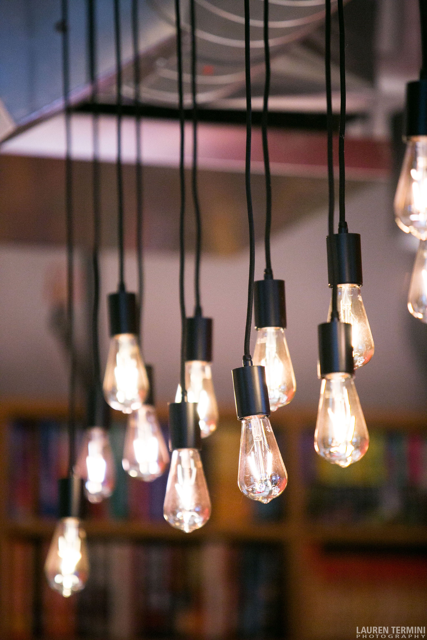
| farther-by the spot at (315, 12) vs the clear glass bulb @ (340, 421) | 0.43 metres |
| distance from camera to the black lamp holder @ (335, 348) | 1.37 metres |
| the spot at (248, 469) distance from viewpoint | 1.37 metres |
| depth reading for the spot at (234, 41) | 1.89 metres |
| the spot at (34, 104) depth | 1.95 metres |
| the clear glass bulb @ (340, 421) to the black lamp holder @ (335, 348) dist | 0.09 metres |
